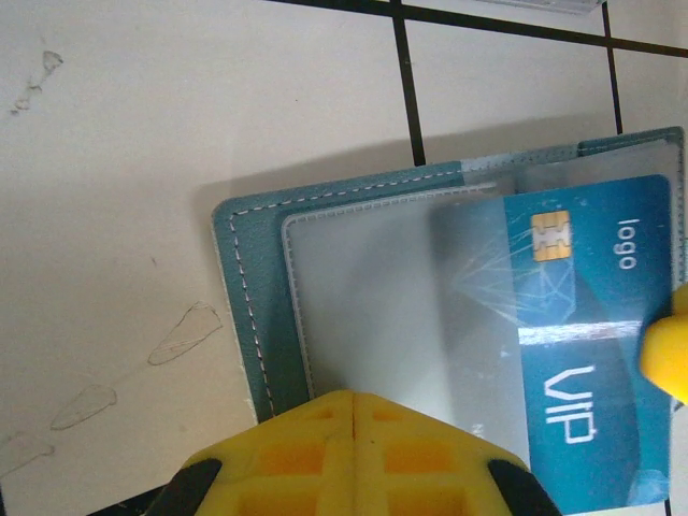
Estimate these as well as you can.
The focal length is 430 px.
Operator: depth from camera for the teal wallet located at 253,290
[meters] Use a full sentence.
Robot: The z-distance from the camera to the teal wallet located at 253,290 is 0.086 m.
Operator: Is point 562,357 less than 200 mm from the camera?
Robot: Yes
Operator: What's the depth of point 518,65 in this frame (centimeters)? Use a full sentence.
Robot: The range from the camera to point 518,65 is 13.3 cm.
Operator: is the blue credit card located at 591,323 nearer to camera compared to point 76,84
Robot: No
